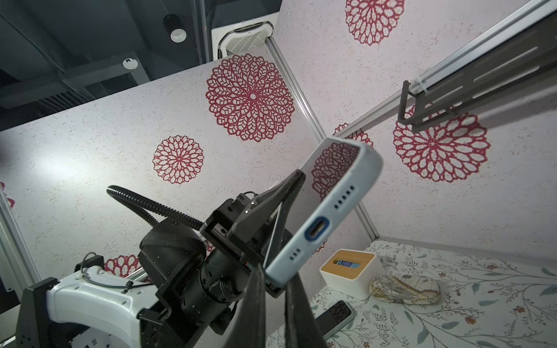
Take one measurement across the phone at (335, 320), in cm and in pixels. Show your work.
Actual size ≈ 5.8 cm
Endpoints: (327, 310), (341, 328)
Size in pixels = sqrt((341 - 327)^2 + (328 - 310)^2) = 23 px
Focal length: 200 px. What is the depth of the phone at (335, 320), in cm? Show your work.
Depth = focal length * actual size / size in pixels = 200 * 5.8 / 23 = 50.4 cm
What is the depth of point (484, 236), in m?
0.49
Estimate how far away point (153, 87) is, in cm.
73.4
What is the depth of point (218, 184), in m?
0.73
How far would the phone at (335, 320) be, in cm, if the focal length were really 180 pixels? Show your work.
Depth = focal length * actual size / size in pixels = 180 * 5.8 / 23 = 45.4 cm
